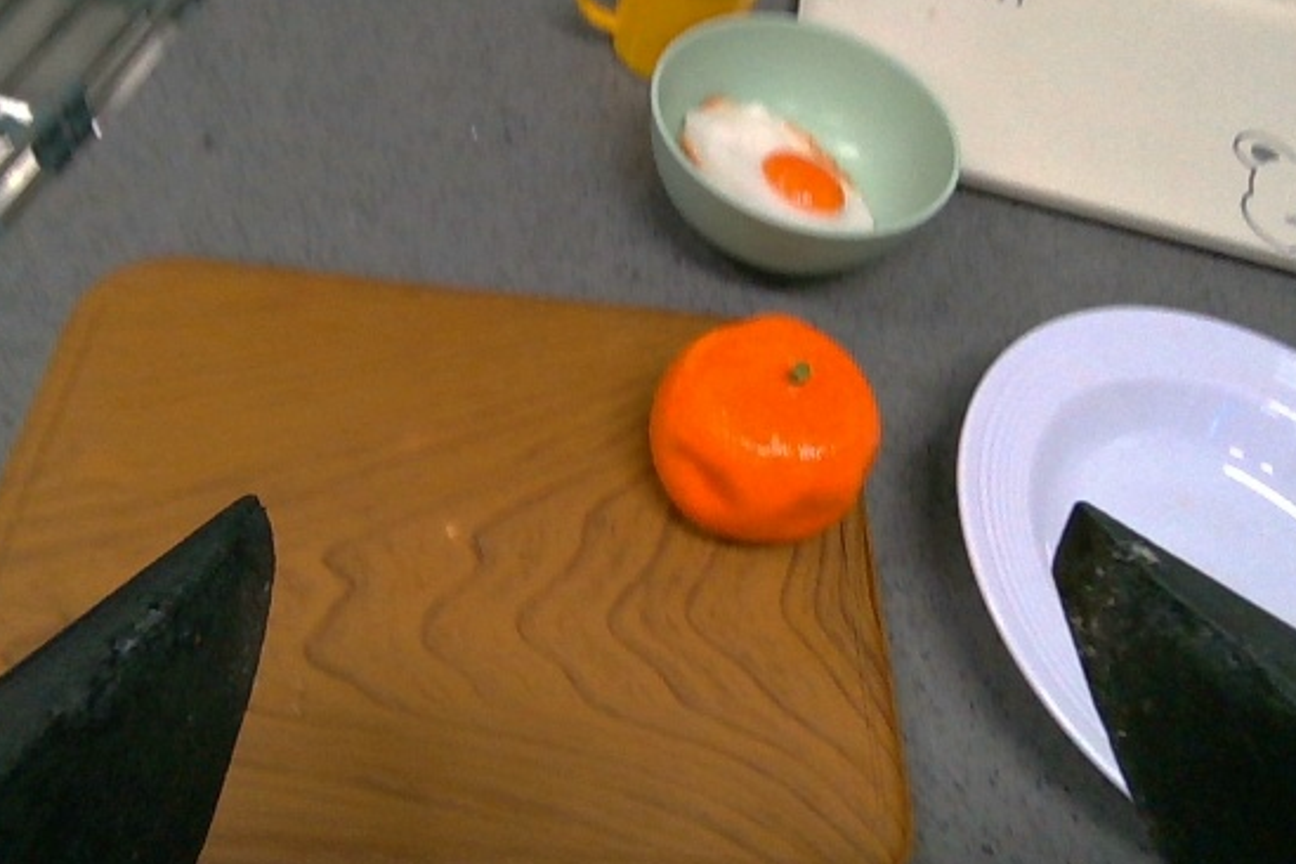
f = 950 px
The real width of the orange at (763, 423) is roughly 7.5 centimeters.
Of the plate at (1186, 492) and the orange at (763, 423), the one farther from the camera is the plate.
